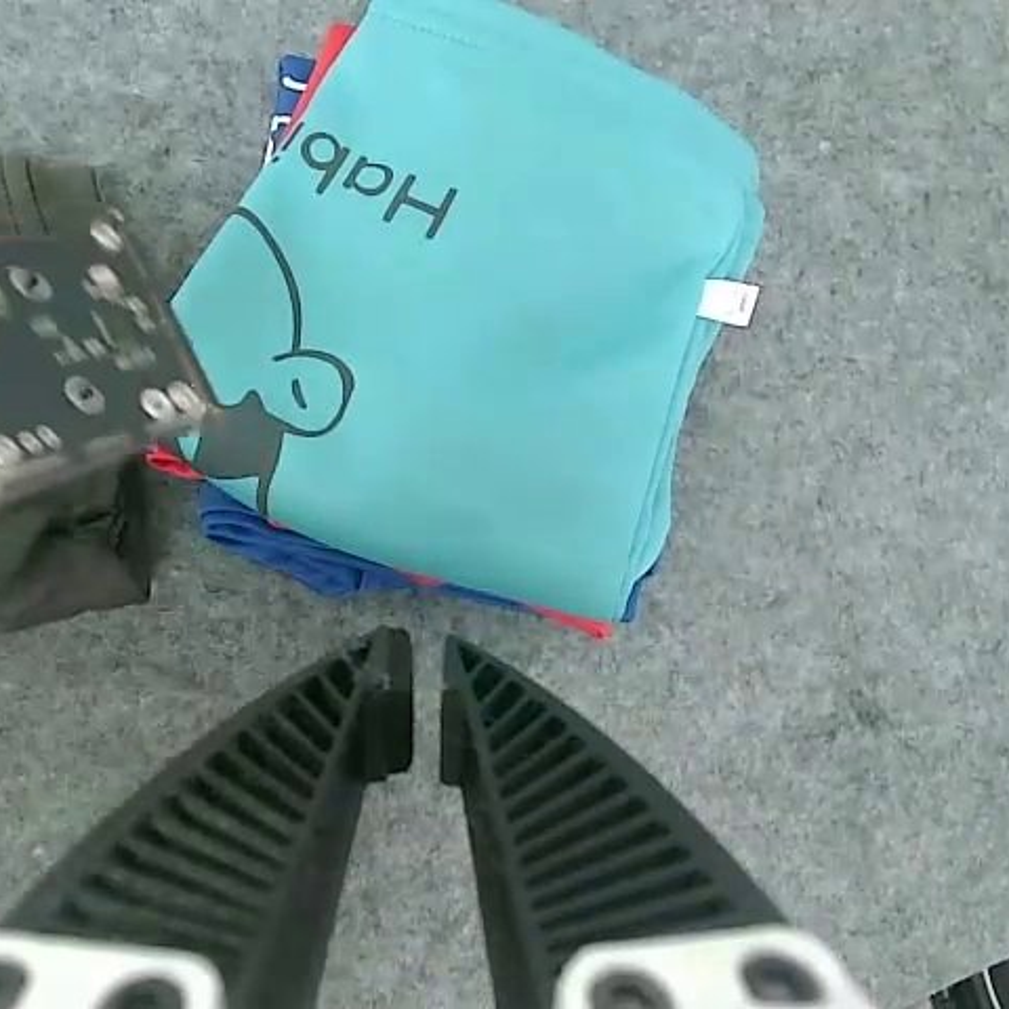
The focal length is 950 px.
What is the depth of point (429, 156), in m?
0.273
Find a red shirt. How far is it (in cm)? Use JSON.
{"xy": [326, 62], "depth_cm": 29.1}
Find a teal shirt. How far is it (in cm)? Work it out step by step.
Location: (503, 314)
Edges: (224, 226), (688, 401)
Apparent size = sqrt((688 - 224)**2 + (401 - 226)**2) = 496 px
Physical size ~ 13.5 cm
Depth = focal length * physical size / apparent size = 950 * 13.5 / 496 = 25.9 cm
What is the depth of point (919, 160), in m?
0.387
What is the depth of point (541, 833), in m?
0.095
